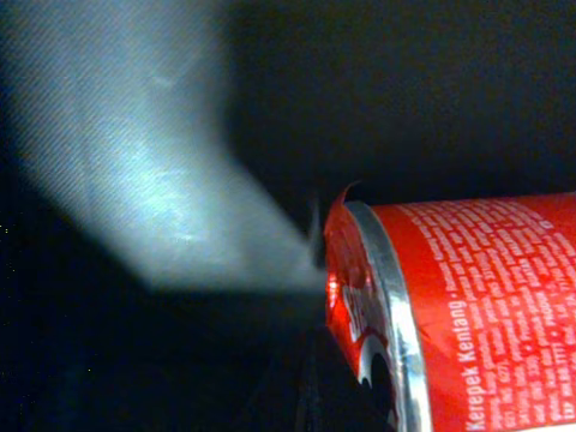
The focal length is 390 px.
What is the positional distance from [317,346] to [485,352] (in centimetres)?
3.1

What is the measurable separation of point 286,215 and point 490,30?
2.74 inches

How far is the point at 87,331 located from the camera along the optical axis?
11.7 cm

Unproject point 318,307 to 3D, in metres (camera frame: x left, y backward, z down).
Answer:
(-0.010, -0.124, 0.029)

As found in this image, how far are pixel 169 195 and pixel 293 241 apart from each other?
37 mm

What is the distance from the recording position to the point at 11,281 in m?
0.10

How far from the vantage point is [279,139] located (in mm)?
101

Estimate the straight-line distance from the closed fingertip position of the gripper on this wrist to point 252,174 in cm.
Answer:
4.8

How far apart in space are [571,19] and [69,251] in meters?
0.14

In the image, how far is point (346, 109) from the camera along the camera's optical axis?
99 millimetres

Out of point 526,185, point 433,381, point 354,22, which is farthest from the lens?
point 526,185

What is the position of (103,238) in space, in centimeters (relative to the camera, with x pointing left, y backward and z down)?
(5.1, -10.9, 0.6)

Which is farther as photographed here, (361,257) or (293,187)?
(293,187)

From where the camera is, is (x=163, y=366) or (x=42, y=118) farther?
(x=163, y=366)

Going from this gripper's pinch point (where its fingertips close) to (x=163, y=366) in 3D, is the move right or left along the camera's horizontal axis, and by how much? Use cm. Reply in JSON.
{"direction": "left", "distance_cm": 4.2}

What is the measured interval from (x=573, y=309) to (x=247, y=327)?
88 millimetres

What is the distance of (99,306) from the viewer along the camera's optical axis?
4.50 inches

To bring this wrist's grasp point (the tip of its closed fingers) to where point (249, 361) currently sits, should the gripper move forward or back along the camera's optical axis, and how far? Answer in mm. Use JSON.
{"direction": "forward", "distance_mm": 34}

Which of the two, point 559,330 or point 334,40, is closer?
point 559,330

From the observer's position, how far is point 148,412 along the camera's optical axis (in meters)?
0.11

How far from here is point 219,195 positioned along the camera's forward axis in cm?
10.6

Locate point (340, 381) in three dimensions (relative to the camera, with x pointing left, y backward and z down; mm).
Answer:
(-9, -66, 28)

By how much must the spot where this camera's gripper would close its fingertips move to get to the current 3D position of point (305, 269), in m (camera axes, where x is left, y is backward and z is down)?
(-0.002, -0.023, -0.018)

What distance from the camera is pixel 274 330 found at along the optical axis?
0.413 ft

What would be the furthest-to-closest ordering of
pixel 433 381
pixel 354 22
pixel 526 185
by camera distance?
pixel 526 185 → pixel 354 22 → pixel 433 381

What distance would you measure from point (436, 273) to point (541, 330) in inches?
0.77

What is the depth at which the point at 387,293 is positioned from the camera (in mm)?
68
